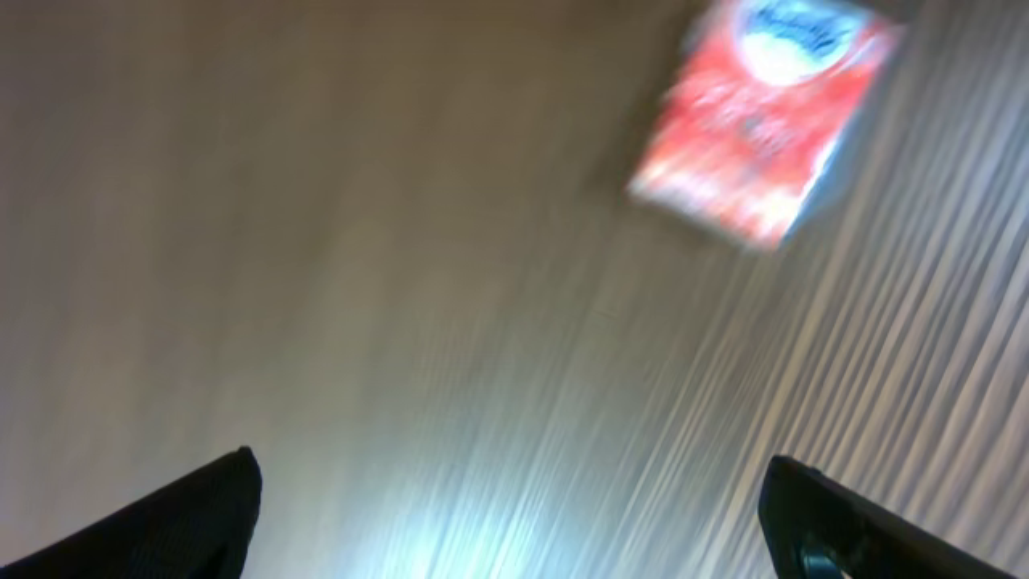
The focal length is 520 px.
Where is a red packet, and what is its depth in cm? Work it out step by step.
Position in the image: (777, 78)
Opposite edges: (684, 68), (835, 147)
Apparent span = √((835 - 684)² + (147 - 68)²) = 170 px
Real span ≈ 5.8 cm
Distance from the camera = focal length × real span / apparent span = 520 × 5.8 / 170 = 17.7 cm
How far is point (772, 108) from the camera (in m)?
0.180
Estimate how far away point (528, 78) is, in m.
0.206
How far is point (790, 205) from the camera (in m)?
0.184
